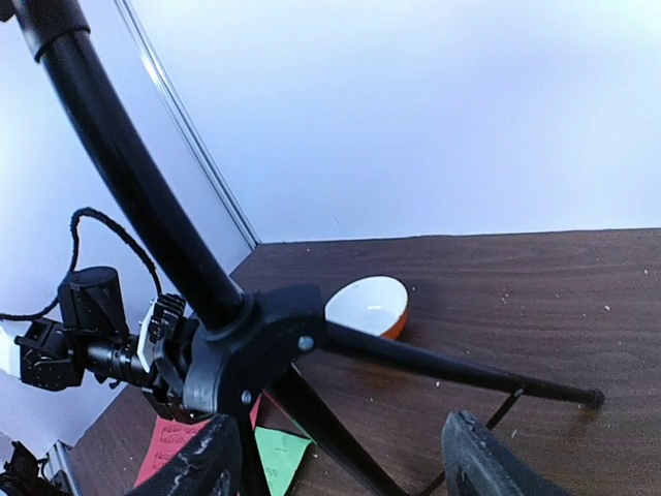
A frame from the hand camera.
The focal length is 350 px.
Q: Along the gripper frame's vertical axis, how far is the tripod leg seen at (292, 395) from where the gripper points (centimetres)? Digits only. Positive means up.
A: -2.9
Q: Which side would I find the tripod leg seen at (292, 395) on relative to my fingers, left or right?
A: left
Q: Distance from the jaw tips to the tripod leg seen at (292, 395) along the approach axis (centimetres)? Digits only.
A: 4.2
